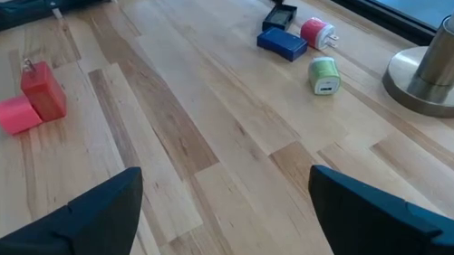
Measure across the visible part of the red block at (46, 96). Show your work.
True span ≈ 7.2 cm
Edges: (26, 63), (58, 117)
Span in pixels = √((58 − 26)² + (117 − 63)²) = 63 px
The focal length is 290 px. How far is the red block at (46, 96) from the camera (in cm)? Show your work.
Distance from the camera = focal length × true span ÷ span in pixels = 290 × 7.2 ÷ 63 = 33.1 cm
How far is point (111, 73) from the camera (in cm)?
41.2
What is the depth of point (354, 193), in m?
0.081
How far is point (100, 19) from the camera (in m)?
0.521
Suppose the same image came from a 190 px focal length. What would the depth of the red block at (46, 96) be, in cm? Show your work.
Distance from the camera = focal length × true span ÷ span in pixels = 190 × 7.2 ÷ 63 = 21.7 cm
